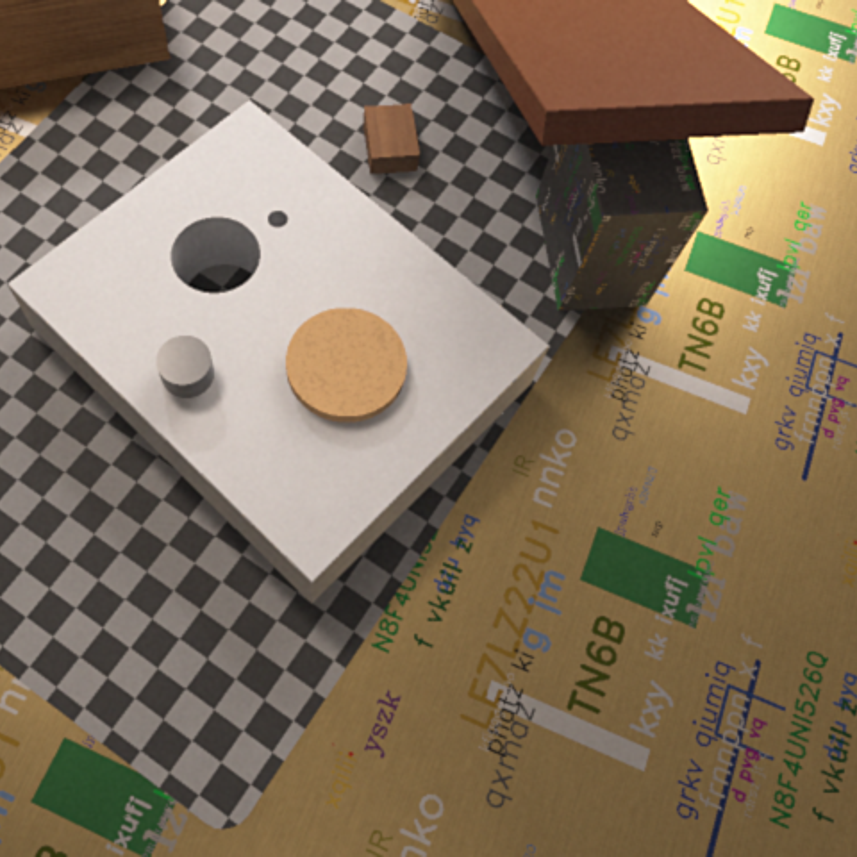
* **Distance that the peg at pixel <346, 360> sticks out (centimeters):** 0.7 cm
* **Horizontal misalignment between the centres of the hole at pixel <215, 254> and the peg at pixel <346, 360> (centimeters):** 8.3 cm
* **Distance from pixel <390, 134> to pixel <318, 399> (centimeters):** 17.6 cm
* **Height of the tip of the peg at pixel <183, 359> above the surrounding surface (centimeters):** 1.4 cm
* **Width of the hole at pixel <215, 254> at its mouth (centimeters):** 4.1 cm
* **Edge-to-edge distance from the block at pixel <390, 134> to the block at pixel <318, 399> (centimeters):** 3.5 cm
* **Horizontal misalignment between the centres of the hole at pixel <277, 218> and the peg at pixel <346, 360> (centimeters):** 8.4 cm
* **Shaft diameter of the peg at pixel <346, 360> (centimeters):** 5.3 cm
